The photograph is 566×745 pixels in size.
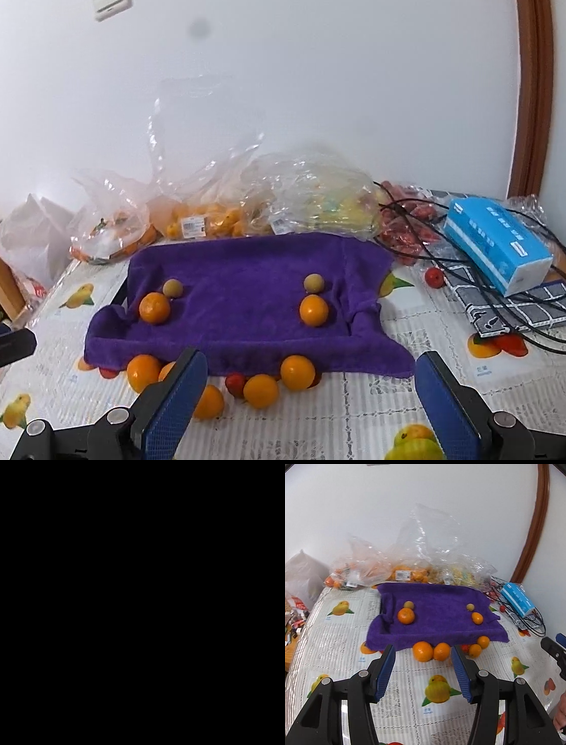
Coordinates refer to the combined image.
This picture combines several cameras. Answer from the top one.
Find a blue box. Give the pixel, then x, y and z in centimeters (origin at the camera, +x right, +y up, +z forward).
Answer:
(497, 245), at (26.4, -1.1, 32.2)

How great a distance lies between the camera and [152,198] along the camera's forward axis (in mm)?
431

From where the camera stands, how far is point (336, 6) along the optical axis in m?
0.437

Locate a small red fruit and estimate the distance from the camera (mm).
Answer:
(235, 383), 272 mm

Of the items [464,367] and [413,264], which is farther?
[413,264]

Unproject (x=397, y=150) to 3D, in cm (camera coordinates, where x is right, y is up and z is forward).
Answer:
(21.5, 15.6, 55.9)

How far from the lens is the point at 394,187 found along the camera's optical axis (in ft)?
1.811

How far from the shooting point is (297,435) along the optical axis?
0.234 metres

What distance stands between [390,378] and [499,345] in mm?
137

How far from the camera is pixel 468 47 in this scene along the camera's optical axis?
1.424ft

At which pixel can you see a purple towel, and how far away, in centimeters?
(243,275), 44.3 centimeters

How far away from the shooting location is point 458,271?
371 mm

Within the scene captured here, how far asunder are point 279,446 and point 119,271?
418 millimetres

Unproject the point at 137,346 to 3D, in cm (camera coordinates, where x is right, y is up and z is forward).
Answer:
(-16.7, -12.5, 30.7)

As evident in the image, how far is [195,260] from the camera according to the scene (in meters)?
0.478

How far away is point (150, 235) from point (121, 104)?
0.927 feet

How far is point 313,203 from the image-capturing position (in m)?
0.439

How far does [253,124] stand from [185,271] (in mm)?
242

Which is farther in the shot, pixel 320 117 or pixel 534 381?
pixel 320 117

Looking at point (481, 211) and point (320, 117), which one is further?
point (320, 117)

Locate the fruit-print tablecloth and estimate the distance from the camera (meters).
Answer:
(304, 459), 0.213 meters
